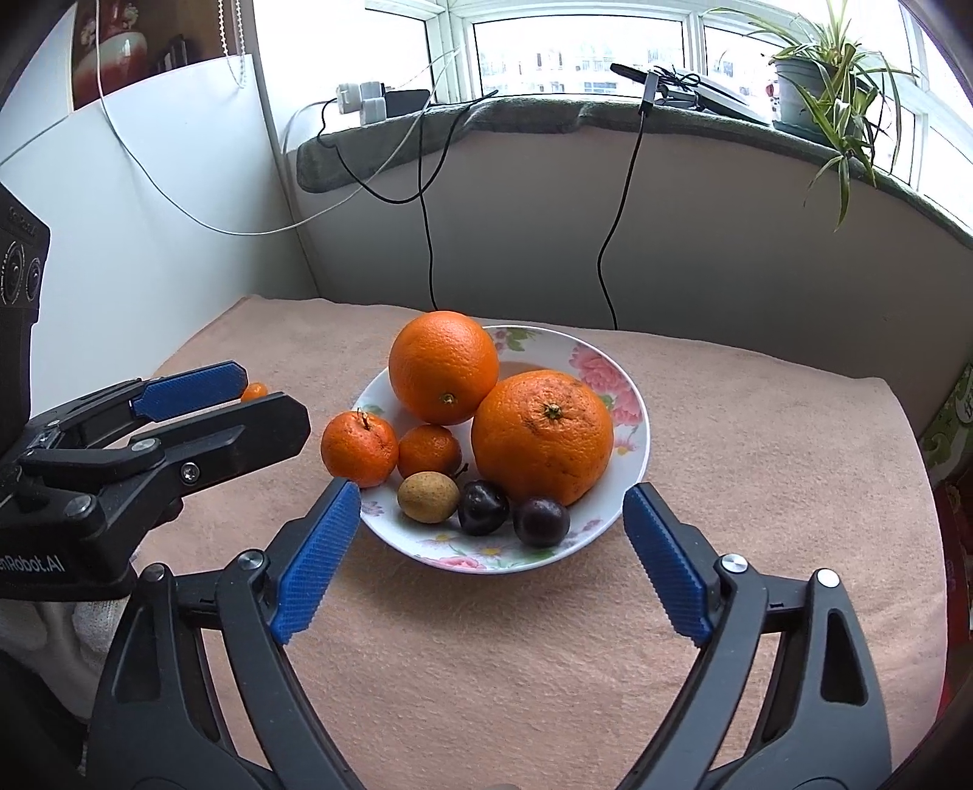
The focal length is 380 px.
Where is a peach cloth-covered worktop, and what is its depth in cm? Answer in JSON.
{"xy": [487, 657], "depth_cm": 13.9}
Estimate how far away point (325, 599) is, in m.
0.16
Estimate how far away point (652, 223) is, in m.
0.35
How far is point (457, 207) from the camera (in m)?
0.42
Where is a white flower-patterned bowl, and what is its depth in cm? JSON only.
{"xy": [610, 369], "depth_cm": 23.1}
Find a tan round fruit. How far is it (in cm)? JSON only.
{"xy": [427, 497], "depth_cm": 16.9}
